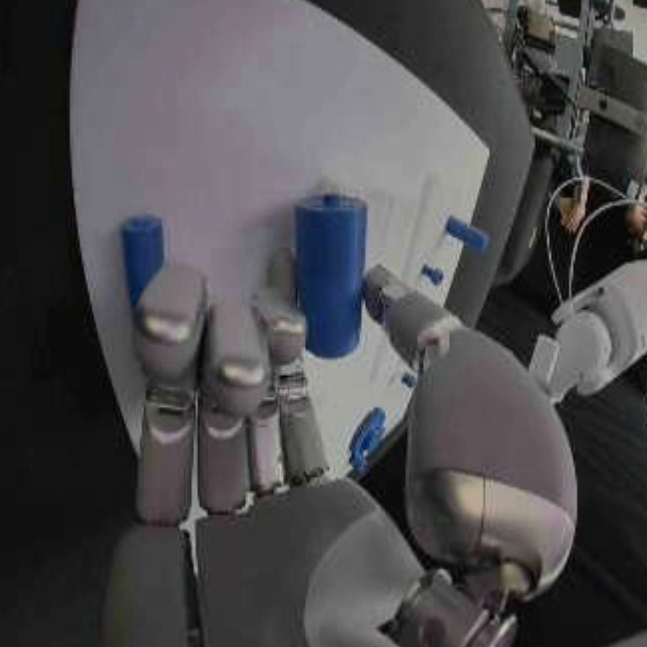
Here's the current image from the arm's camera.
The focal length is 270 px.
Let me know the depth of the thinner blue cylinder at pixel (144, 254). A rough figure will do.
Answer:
Estimated at 0.07m.
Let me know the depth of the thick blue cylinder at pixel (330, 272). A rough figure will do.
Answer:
Estimated at 0.12m.
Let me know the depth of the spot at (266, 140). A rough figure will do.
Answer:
Estimated at 0.11m.
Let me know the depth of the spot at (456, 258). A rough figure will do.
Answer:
Estimated at 0.33m.
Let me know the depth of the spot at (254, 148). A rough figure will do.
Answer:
Estimated at 0.11m.
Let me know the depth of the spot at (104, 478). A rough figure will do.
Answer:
Estimated at 0.11m.
